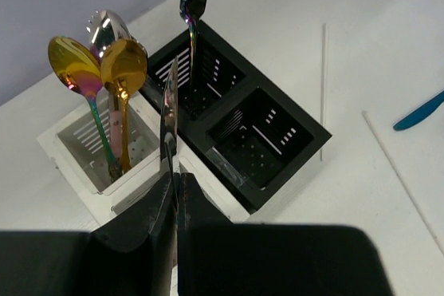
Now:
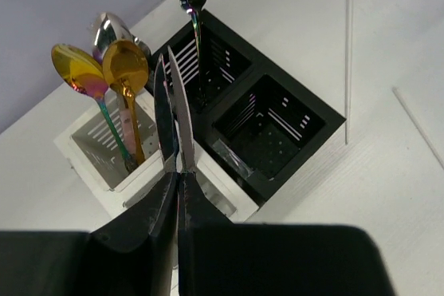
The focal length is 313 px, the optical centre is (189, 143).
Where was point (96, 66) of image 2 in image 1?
[94, 64]
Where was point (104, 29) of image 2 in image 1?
[104, 27]
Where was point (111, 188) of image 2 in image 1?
[100, 191]
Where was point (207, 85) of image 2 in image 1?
[194, 95]
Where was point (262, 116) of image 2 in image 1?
[245, 129]
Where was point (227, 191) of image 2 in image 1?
[218, 199]
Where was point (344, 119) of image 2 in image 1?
[330, 135]
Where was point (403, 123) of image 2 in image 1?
[371, 144]
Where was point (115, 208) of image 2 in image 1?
[102, 212]
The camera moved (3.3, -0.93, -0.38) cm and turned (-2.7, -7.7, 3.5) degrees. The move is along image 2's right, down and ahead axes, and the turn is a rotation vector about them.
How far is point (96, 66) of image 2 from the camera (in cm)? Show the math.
Match in image 1: (94, 64)
Lens distortion: small
With the camera's turn undone = (94, 64) rotated by (2.7, 7.7, -3.5) degrees = (133, 56)
Disparity in x = 133 - 96 = 37 px
Pixels from centre = 133 - 189 = -56 px
Depth = (focal length · move right - pixels from centre · move ahead) / disparity = (313 · 3.3 - (-56) · (-0.38)) / 37 = (1032.9 - 21.28) / 37 = 1011.62 / 37 = 27.3 cm
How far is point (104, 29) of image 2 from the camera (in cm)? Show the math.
Match in image 1: (104, 27)
Lens distortion: small
With the camera's turn undone = (104, 27) rotated by (2.7, 7.7, -3.5) degrees = (139, 18)
Disparity in x = 139 - 104 = 35 px
Pixels from centre = 139 - 189 = -50 px
Depth = (focal length · move right - pixels from centre · move ahead) / disparity = (313 · 3.3 - (-50) · (-0.38)) / 35 = (1032.9 - 19) / 35 = 1013.9 / 35 = 29.0 cm
